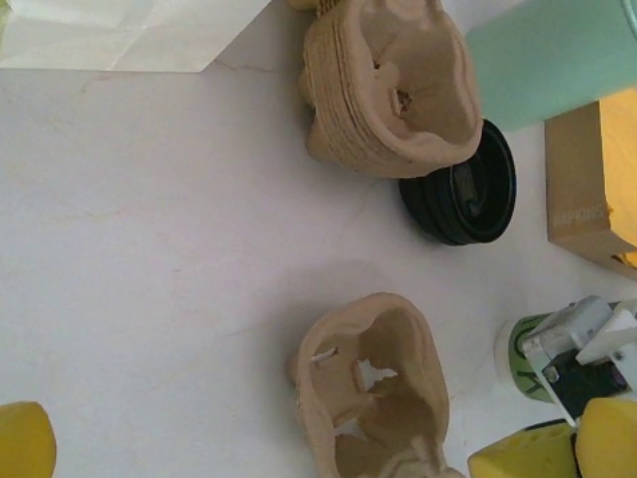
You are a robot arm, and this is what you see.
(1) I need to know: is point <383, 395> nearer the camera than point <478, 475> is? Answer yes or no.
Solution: no
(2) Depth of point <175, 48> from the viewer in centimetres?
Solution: ~26.5 centimetres
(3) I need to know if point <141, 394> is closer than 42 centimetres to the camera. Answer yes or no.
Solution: yes
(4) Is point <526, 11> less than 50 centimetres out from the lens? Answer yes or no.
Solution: yes
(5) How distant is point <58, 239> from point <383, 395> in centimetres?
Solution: ~21.3 centimetres
